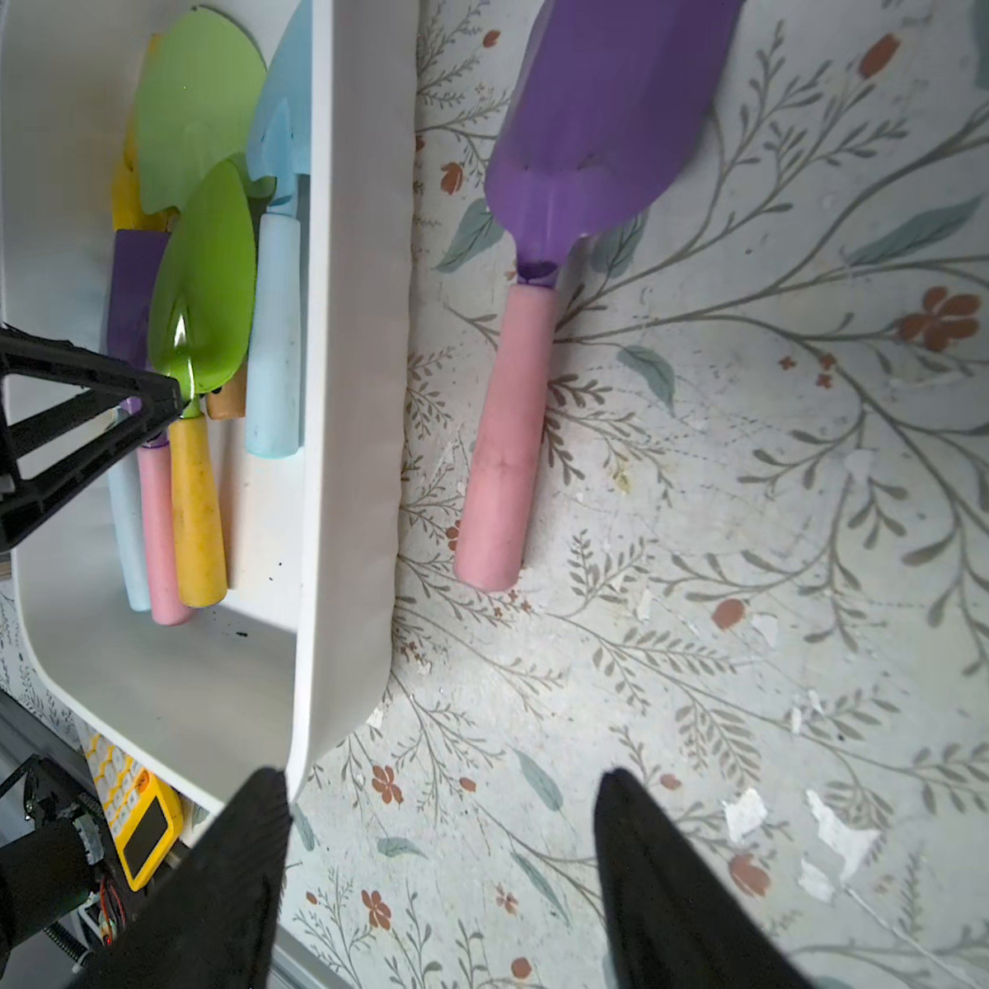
1. Would a person facing the camera need to reach to their left to get the green shovel at (201, 282)?
no
2. Tap the purple shovel at (605, 129) on its side nearest the green shovel at (201, 282). Does it scoot left or right as the camera sees it?
right
3. With two side-by-side cameras at this spot, which would have the smaller pixel offset between views: the green shovel at (201, 282) or the purple shovel at (605, 129)?
the green shovel
4. Does the purple shovel at (605, 129) miss out on being the more distant of it and the green shovel at (201, 282) from the lens?
yes
